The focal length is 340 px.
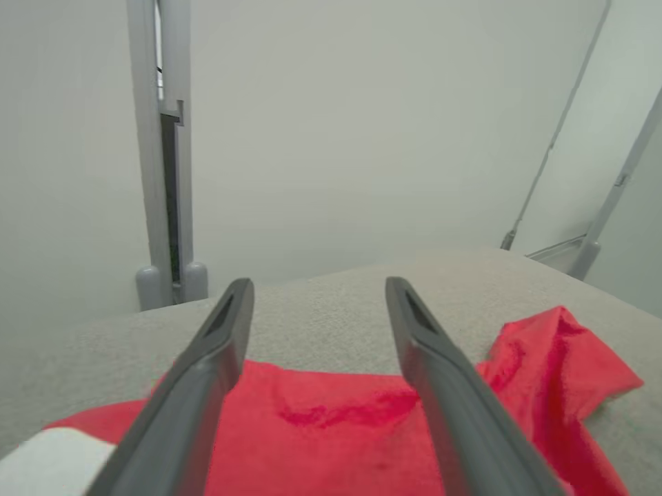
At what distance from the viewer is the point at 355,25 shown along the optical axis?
562mm

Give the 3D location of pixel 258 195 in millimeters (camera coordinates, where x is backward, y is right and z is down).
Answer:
(-613, -130, -94)

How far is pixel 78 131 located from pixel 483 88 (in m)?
0.783

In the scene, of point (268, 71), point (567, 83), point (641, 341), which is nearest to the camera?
point (641, 341)

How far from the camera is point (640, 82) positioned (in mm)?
1015

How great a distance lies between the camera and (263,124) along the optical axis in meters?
0.560

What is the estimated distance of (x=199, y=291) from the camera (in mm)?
626

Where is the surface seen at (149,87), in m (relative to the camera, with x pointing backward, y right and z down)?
(-0.462, -0.248, -0.220)

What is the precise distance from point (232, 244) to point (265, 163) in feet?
0.531

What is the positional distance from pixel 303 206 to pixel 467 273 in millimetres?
332

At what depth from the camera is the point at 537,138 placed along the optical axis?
0.972m

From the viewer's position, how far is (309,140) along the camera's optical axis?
614mm

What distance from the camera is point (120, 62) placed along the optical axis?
1.419 feet

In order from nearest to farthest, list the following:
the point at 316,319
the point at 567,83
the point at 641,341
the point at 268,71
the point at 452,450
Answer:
the point at 452,450
the point at 316,319
the point at 641,341
the point at 268,71
the point at 567,83

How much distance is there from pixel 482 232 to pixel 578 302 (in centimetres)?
61.5

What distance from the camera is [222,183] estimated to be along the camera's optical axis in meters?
0.568

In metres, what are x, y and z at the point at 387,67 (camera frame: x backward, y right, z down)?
(-0.627, 0.104, -0.330)

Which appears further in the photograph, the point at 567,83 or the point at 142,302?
the point at 567,83

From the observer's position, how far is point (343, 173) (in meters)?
0.683

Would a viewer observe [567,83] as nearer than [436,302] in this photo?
No

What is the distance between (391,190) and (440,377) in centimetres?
72.8

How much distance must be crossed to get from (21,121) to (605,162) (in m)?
1.550

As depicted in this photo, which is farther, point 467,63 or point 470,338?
point 467,63
